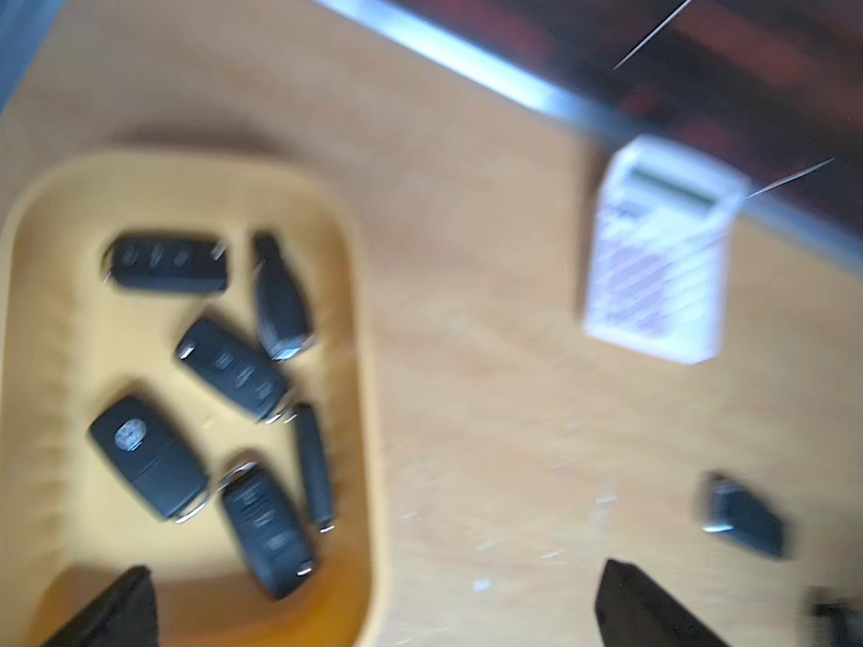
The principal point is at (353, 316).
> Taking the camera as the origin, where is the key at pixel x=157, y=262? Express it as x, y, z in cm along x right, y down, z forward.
(-12.8, -3.5, 27.4)
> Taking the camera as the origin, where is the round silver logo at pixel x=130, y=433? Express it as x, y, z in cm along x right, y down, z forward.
(-13.0, 5.4, 24.7)
